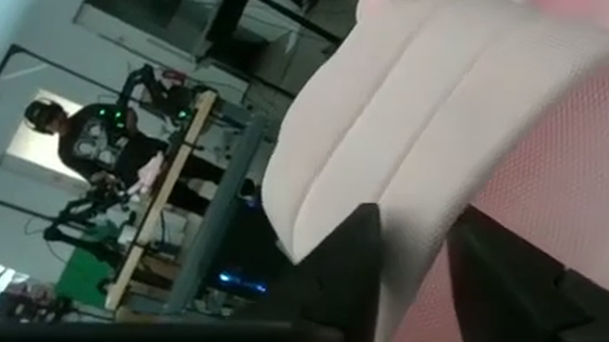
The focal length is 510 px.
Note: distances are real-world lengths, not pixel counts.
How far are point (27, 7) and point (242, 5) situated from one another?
153.6 cm

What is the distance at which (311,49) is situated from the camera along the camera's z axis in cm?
386.0

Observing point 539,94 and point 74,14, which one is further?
point 74,14

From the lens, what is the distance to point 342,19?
3.619 metres

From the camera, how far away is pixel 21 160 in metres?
3.559

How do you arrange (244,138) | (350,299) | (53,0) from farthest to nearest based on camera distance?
1. (53,0)
2. (244,138)
3. (350,299)

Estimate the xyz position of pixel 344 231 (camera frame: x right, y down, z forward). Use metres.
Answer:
(0.007, 0.010, 0.087)

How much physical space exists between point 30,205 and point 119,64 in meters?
1.108

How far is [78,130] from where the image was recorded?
3179mm

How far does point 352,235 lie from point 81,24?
405.2 centimetres

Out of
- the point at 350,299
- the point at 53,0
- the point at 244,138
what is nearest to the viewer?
the point at 350,299

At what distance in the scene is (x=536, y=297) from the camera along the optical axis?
6.3 centimetres

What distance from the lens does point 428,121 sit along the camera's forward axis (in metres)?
0.105

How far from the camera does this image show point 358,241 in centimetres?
8.4

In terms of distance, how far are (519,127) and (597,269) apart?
5.3 cm

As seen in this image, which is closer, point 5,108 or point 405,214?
point 405,214

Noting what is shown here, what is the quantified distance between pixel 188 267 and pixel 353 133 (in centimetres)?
279.2

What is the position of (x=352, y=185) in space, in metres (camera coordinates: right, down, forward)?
(0.011, 0.003, 0.116)

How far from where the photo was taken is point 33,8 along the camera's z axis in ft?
11.795

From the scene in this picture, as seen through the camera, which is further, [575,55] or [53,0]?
[53,0]

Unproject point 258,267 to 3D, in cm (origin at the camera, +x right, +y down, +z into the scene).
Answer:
(-23.2, 50.9, 277.4)

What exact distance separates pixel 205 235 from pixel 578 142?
8.920 ft

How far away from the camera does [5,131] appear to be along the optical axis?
3.513m
